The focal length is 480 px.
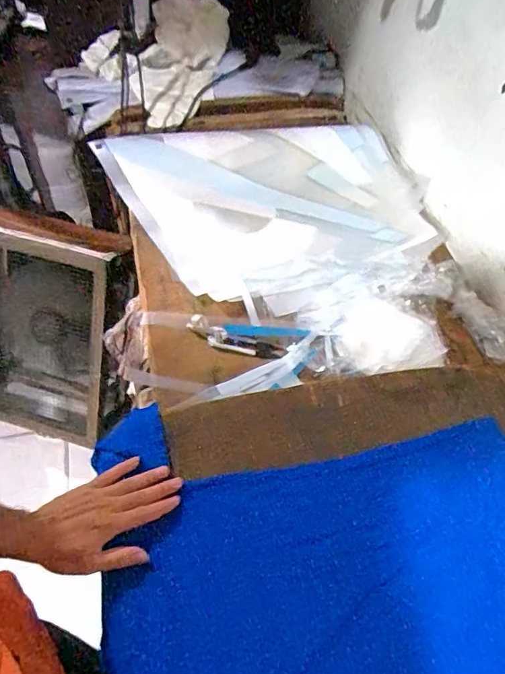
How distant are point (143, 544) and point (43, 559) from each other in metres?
0.11

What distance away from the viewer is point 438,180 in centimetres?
101.7

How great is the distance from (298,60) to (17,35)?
92.2 centimetres

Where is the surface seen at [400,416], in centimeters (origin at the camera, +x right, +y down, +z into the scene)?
(21.6, 11.6, 71.4)

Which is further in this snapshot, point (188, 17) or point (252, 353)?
point (188, 17)

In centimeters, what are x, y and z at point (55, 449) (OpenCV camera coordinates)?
(-61.5, 35.1, 147.9)

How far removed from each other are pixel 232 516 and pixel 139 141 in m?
0.81

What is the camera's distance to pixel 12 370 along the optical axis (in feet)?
5.14

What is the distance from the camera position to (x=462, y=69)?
900mm

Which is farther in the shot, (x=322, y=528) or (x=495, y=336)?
(x=495, y=336)

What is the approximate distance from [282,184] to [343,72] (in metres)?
0.51

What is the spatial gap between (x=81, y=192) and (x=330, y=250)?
1.54 m

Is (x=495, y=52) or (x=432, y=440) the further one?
(x=495, y=52)

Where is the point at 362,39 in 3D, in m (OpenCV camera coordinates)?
(0.269, -0.729, 1.198)

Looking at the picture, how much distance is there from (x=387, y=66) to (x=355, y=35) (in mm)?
154

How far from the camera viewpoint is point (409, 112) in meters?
1.10

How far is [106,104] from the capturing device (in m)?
1.22

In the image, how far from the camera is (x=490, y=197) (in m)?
0.89

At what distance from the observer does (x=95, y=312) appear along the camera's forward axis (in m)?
1.30

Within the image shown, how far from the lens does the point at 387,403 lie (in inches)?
28.51

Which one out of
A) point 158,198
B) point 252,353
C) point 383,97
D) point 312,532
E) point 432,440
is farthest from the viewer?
point 383,97

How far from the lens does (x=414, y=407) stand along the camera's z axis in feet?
2.37

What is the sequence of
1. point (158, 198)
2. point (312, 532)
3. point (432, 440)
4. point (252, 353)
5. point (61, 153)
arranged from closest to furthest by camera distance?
1. point (312, 532)
2. point (432, 440)
3. point (252, 353)
4. point (158, 198)
5. point (61, 153)
